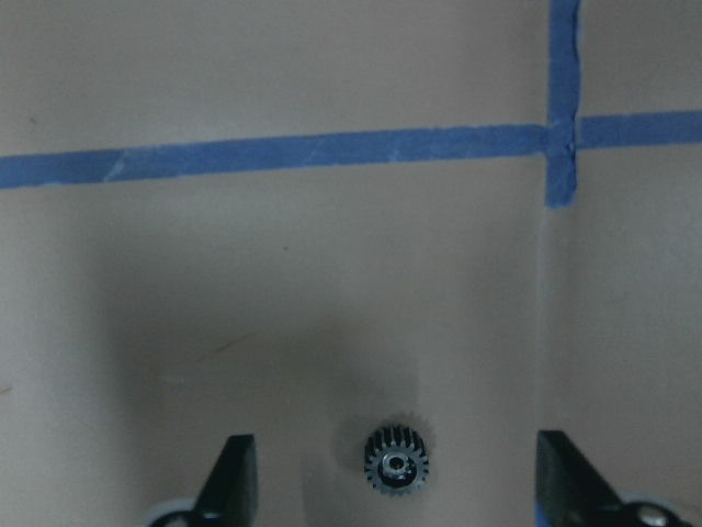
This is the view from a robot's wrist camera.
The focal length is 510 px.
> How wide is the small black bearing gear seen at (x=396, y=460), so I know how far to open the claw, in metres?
Best guess: 0.022 m.
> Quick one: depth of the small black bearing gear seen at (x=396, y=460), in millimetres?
178 mm, roughly.
